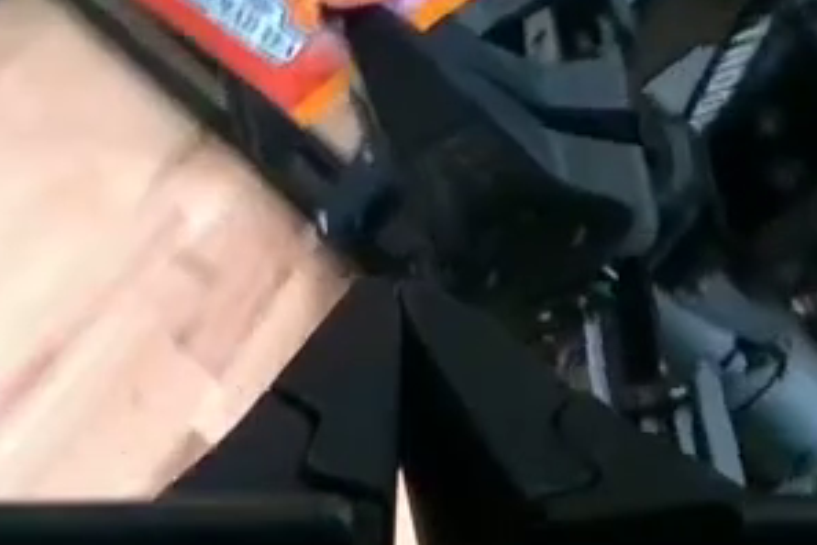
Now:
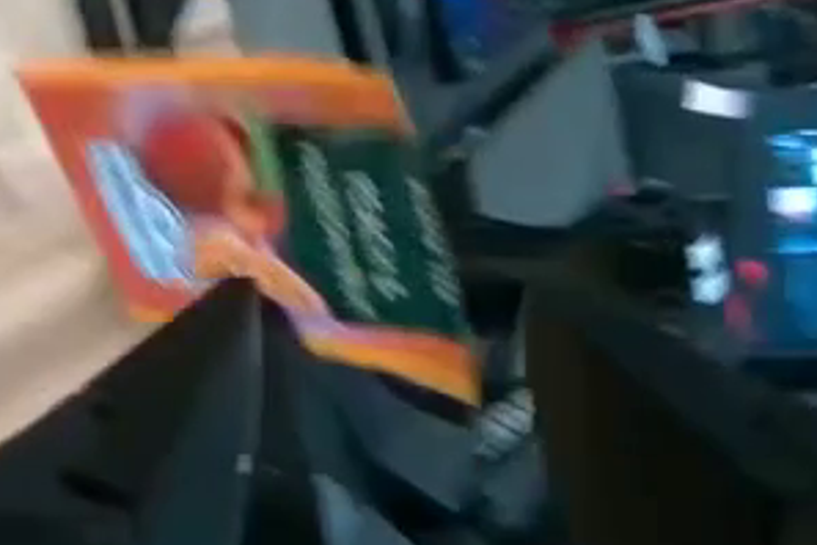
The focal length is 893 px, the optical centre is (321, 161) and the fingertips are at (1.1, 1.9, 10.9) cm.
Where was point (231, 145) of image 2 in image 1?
out of view
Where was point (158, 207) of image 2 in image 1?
out of view
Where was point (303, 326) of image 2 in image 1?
[400, 5]
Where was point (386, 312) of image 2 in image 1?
out of view
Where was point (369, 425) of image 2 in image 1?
[514, 79]
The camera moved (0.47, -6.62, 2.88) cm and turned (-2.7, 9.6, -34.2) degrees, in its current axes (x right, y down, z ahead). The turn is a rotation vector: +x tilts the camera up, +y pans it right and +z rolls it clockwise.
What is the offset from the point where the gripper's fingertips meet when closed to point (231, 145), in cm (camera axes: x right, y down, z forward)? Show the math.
Match in image 1: out of view, so can't triangulate
Estimated depth ≈ 15.2 cm
Right of the camera = (x - centre x) * depth / focal length = (231 - 321) * 15.2 / 893 = -1.5 cm
Down from the camera = (y - centre y) * depth / focal length = (145 - 161) * 15.2 / 893 = -0.3 cm
Offset = (right, down, depth) - fingertips = (-1.5, -0.3, 15.2) - (1.1, 1.9, 10.9) = (-2.6, -2.2, 4.3) cm
Would the fingertips close on that exact spot? no
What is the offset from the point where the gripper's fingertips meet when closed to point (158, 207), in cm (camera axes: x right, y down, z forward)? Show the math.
Match in image 1: out of view, so can't triangulate
Estimated depth ≈ 16.7 cm
Right of the camera = (x - centre x) * depth / focal length = (158 - 321) * 16.7 / 893 = -3.0 cm
Down from the camera = (y - centre y) * depth / focal length = (207 - 161) * 16.7 / 893 = 0.9 cm
Offset = (right, down, depth) - fingertips = (-3.0, 0.9, 16.7) - (1.1, 1.9, 10.9) = (-4.1, -1.0, 5.8) cm
Would the fingertips close on that exact spot? no
